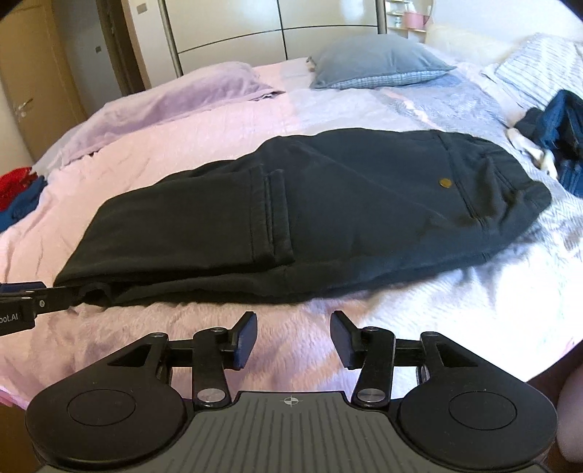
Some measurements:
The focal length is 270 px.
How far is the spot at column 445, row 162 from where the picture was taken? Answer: I'd estimate 271 mm.
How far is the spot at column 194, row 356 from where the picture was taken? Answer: I'd estimate 76 mm.
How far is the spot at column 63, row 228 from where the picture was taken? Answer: I'd estimate 362 mm.
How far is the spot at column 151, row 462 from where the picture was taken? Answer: I'd estimate 34 mm.
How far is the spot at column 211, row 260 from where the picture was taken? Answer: I'd estimate 244 mm.
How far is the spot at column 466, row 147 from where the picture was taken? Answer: I'd estimate 273 mm.
